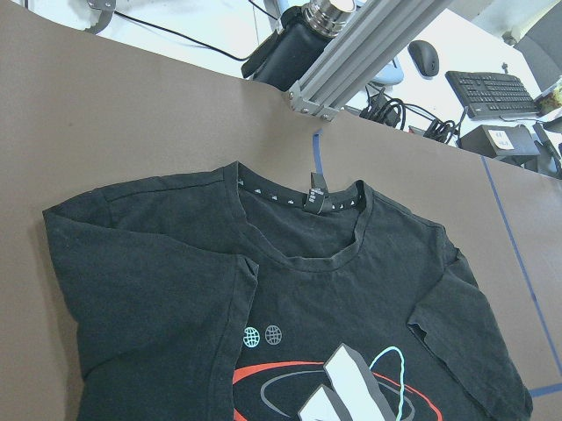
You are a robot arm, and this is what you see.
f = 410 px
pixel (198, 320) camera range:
33.6 cm
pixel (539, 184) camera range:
83.8 cm
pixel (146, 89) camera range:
42.2 cm
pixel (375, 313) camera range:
45.6 cm
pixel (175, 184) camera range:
38.9 cm
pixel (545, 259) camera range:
71.8 cm
